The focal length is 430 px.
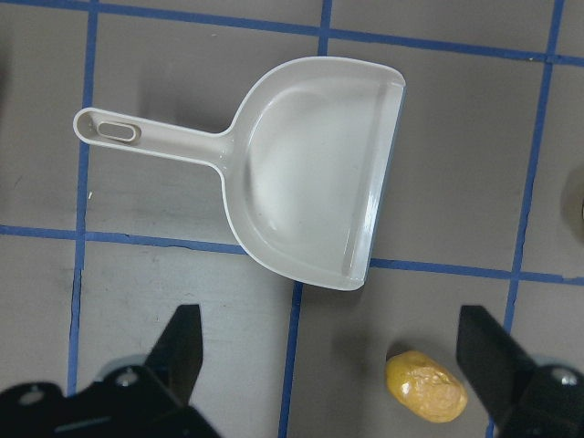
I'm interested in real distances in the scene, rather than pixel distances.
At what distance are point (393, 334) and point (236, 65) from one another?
1.112 feet

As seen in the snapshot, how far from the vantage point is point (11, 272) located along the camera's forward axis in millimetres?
461

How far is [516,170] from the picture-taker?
18.29 inches

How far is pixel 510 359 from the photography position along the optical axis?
11.1cm

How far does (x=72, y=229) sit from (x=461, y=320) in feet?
1.427

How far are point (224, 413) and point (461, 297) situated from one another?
0.967ft

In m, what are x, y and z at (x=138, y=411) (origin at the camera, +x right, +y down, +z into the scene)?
(-0.034, 0.041, 0.089)

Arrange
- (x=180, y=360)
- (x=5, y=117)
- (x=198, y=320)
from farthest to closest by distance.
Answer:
(x=5, y=117)
(x=198, y=320)
(x=180, y=360)

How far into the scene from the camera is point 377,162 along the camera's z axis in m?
0.453

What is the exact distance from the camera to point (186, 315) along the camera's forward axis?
0.134m

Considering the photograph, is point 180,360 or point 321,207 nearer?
point 180,360

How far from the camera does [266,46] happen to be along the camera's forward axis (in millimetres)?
449

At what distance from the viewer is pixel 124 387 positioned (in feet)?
0.312

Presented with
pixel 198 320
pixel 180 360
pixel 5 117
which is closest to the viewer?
pixel 180 360

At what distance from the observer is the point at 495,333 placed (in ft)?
0.406

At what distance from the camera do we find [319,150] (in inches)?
17.83

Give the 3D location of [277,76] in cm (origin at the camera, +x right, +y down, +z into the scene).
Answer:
(-2.2, -14.1, 42.7)

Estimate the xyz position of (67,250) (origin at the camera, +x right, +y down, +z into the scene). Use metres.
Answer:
(-0.251, 0.036, 0.460)

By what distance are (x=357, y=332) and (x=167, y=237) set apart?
9.18 inches

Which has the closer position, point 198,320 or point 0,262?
point 198,320

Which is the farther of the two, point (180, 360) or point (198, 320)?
point (198, 320)

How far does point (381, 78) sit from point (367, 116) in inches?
1.62

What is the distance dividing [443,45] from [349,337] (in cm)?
33.2
